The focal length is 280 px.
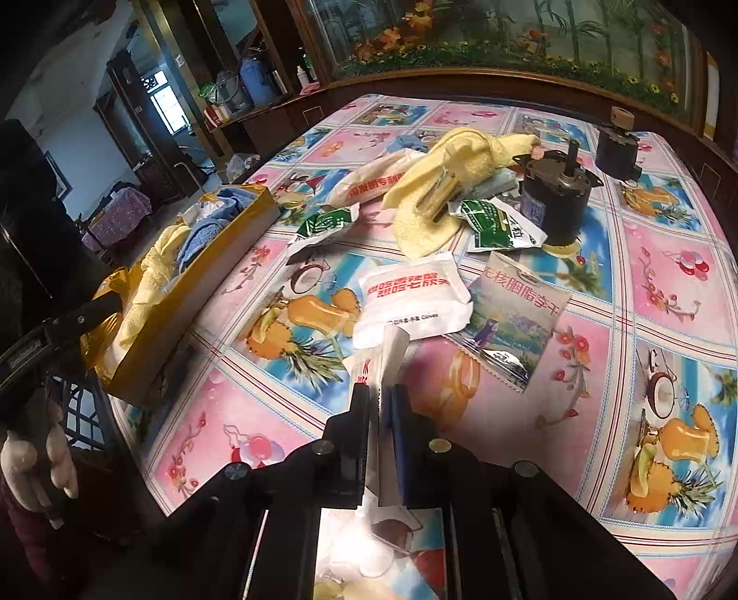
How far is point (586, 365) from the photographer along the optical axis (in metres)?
0.14

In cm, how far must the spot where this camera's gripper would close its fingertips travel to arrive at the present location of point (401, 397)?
2.2

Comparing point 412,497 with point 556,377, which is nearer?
point 412,497

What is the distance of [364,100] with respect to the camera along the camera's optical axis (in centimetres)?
50.5

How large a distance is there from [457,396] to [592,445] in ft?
0.30

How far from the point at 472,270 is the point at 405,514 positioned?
0.17 m

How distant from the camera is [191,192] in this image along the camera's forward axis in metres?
2.85

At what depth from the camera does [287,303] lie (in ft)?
0.76

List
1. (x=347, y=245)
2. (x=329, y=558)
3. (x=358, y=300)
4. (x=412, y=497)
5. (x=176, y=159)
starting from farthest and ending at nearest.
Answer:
(x=176, y=159), (x=347, y=245), (x=358, y=300), (x=329, y=558), (x=412, y=497)

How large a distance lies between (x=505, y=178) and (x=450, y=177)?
79mm

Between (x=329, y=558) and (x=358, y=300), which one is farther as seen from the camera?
(x=358, y=300)

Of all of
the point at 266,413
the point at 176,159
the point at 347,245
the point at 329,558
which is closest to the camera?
the point at 329,558

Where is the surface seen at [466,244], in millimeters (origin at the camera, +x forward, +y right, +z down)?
(218, 73, -59)

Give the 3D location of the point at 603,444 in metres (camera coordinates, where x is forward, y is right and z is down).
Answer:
(0.114, 0.133, 0.074)

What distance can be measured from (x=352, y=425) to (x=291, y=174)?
40.5cm

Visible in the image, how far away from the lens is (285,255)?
0.27 meters

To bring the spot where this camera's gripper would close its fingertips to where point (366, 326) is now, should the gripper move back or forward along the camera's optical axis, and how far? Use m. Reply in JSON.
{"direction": "forward", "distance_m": 0.050}

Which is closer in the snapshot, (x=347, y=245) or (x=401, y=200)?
(x=401, y=200)

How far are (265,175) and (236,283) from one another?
246 mm

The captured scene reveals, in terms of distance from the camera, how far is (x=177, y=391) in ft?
0.69

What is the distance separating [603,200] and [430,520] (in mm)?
334

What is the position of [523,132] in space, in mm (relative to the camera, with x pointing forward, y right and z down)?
(323, 225, -283)

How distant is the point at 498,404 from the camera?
0.15 metres

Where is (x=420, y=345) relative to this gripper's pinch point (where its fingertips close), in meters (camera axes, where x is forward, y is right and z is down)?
(0.052, 0.028, -0.019)

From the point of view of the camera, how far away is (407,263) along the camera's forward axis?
0.21 metres

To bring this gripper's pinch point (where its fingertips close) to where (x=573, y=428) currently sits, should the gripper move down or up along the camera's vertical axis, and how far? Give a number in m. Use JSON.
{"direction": "down", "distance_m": 0.028}

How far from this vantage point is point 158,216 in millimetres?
2890
